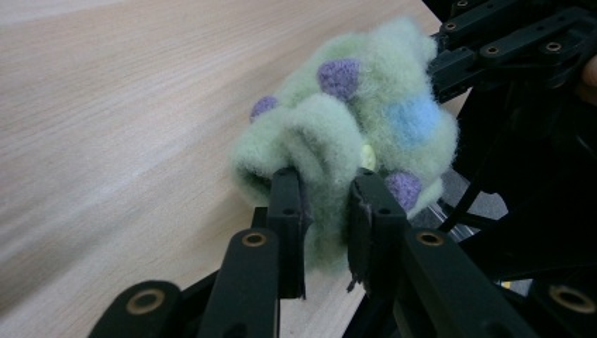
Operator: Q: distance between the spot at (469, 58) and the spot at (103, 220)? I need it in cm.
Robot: about 16.8 cm
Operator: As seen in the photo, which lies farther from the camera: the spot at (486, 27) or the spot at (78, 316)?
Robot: the spot at (486, 27)
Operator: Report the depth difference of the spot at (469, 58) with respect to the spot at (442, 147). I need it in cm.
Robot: about 4.2 cm
